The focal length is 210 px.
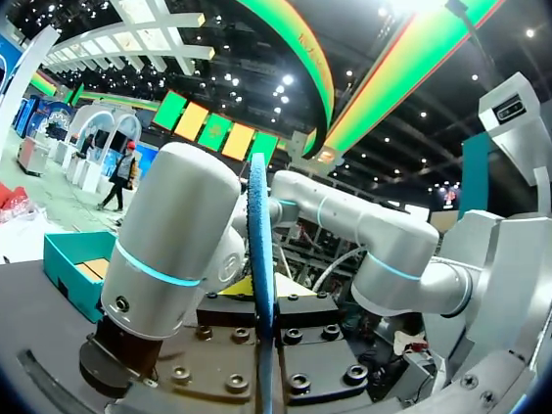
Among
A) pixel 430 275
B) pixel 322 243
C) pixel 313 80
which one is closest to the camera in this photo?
pixel 430 275

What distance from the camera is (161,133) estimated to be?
6.211m

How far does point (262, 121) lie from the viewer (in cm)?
687.1

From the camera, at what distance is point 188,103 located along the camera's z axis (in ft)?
20.761

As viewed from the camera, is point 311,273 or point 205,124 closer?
point 311,273

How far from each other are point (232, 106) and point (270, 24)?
14.137ft

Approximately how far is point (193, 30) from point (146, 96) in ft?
12.145

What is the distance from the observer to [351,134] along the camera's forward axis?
5.555 meters

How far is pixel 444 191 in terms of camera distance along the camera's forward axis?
18.550 ft

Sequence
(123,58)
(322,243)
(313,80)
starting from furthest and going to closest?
1. (123,58)
2. (313,80)
3. (322,243)

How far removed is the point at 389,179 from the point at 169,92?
8753 millimetres

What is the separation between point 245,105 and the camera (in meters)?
6.681

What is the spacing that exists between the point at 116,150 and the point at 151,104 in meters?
2.595

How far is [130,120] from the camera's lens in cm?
461.7

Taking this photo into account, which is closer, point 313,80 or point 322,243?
point 322,243

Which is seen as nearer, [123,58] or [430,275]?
[430,275]

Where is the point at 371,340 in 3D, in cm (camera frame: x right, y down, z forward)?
(129.1, 182.8, 217.3)

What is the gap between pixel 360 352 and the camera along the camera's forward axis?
182.8 cm

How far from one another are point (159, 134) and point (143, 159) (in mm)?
1090

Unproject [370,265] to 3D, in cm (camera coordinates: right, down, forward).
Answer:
(16.3, 10.3, 32.3)

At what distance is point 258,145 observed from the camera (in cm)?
685.8

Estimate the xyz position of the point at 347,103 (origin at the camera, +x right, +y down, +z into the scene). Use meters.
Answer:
(1.895, -2.699, 4.718)

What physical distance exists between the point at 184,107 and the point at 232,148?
242.9cm
